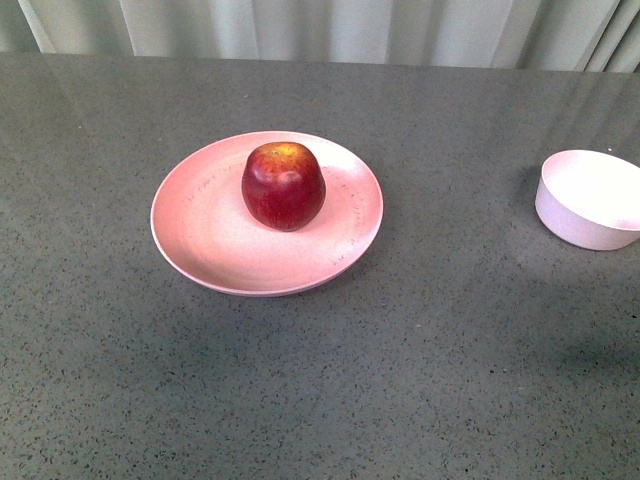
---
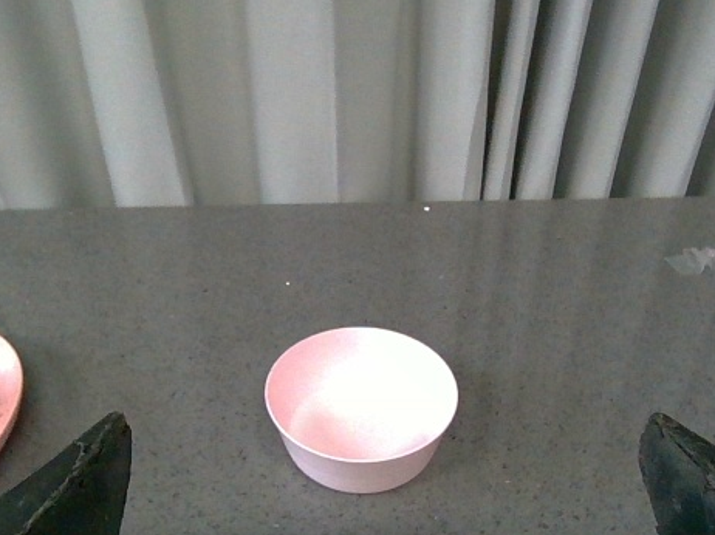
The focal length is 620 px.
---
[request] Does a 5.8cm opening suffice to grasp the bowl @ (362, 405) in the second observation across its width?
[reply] No
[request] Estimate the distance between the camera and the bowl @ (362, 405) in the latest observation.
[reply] ~43cm
